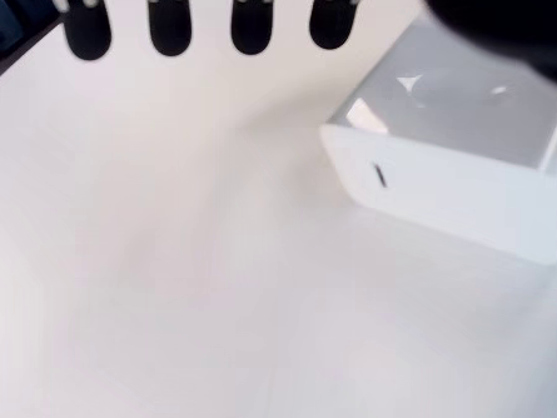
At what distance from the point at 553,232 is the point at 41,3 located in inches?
195.31

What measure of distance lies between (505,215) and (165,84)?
196 mm

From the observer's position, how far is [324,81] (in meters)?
0.190

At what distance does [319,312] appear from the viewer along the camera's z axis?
0.123 metres

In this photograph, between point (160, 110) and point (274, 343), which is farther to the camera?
point (160, 110)

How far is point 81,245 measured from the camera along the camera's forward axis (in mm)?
188

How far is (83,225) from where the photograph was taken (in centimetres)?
19.8

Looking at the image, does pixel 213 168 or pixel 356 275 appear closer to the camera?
pixel 356 275

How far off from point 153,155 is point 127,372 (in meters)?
0.102

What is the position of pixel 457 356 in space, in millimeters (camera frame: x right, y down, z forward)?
(37, 30, 99)

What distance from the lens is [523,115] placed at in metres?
0.094

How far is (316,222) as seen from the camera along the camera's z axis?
14.4cm

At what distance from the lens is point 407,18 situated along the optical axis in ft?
0.648

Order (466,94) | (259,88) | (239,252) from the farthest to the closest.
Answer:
(259,88) → (239,252) → (466,94)

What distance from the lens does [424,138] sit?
0.102m

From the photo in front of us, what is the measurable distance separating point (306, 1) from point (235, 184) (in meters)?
0.127

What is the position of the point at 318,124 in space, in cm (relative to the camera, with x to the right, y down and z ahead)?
(1.4, -2.8, 17.4)

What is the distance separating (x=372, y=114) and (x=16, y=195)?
0.208 m

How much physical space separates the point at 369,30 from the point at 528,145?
12.8 cm

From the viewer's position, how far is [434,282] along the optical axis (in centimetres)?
11.4

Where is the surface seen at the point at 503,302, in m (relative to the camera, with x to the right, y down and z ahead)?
(0.049, 0.020, 0.102)

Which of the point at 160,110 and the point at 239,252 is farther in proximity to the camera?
the point at 160,110

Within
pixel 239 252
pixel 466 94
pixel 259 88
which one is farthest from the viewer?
pixel 259 88
